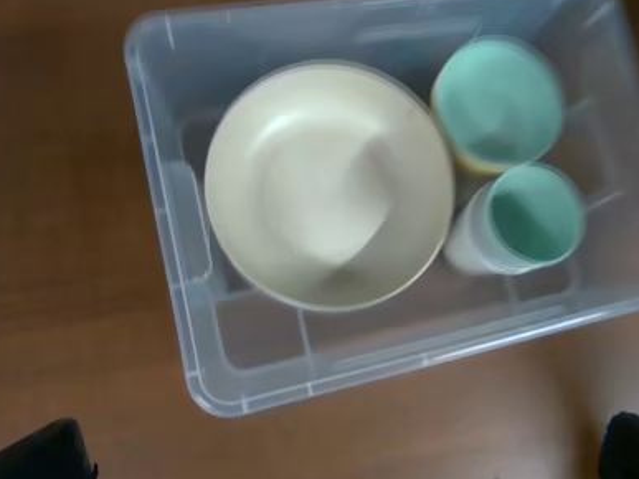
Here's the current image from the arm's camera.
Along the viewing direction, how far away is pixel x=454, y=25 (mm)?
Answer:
It's roughly 453 millimeters from the lens.
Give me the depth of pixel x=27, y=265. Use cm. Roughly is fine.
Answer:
Estimated at 47 centimeters.
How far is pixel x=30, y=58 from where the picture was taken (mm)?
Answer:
505 millimeters from the camera.
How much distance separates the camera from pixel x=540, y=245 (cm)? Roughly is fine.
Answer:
The camera is 42 centimeters from pixel x=540, y=245.
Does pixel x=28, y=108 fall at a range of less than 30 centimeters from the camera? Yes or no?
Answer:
No.
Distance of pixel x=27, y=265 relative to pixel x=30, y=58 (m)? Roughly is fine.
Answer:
My estimate is 0.19 meters.
